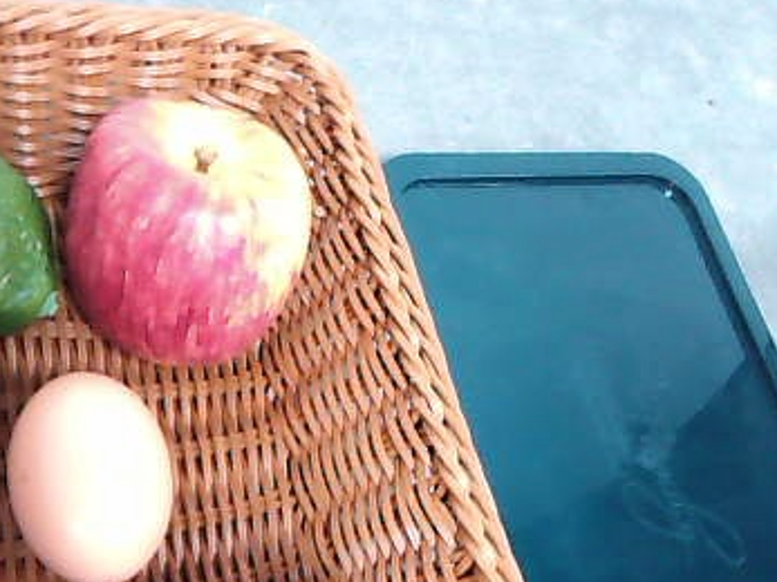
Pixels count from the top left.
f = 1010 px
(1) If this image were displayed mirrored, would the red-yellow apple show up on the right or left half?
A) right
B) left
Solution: A)
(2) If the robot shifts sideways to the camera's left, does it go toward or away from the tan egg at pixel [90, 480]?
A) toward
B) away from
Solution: A)
